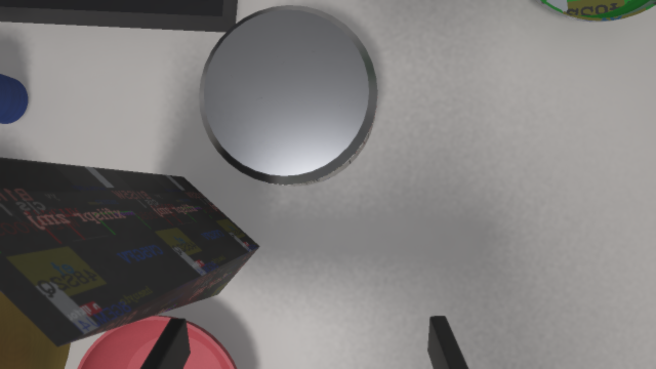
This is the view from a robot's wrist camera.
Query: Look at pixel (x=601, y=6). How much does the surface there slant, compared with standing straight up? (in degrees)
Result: 90°.
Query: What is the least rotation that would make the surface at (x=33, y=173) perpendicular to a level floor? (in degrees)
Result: 0°.
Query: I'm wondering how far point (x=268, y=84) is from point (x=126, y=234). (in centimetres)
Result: 9.4 centimeters.
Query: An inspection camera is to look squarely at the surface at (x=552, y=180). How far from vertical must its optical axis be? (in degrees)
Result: 0°.
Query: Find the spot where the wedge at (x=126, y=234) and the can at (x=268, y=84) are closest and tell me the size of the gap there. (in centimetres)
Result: 2.7 centimeters.
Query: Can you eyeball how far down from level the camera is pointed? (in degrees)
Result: 85°.
